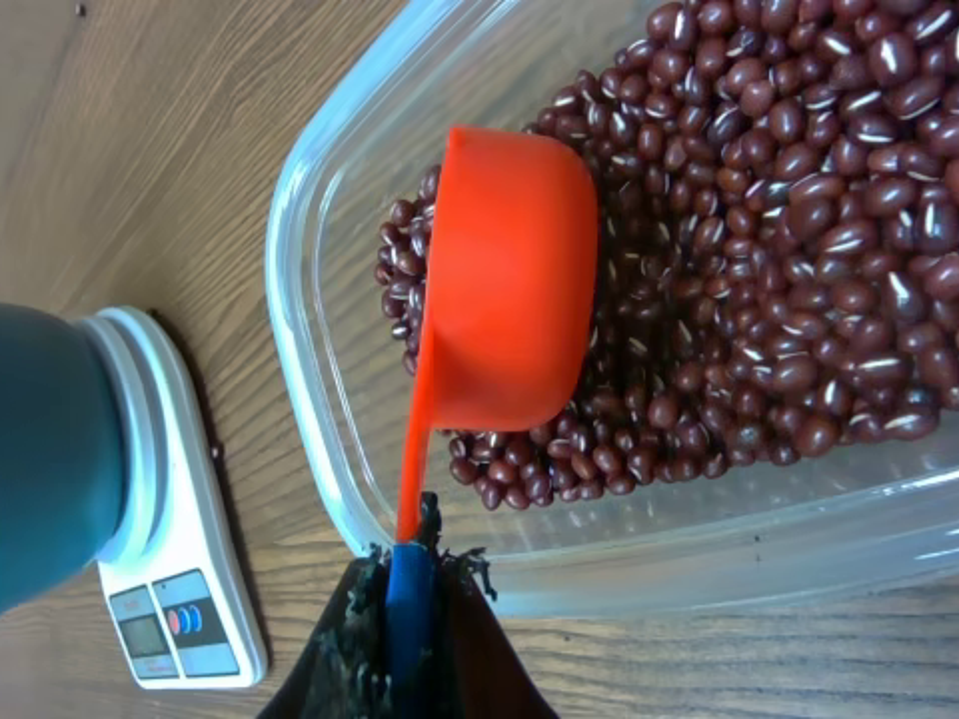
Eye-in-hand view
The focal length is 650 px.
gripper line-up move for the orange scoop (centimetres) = right 1.4, then up 3.7
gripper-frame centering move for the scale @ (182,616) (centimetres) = left 13.2, then down 19.8
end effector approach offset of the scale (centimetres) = 18.3
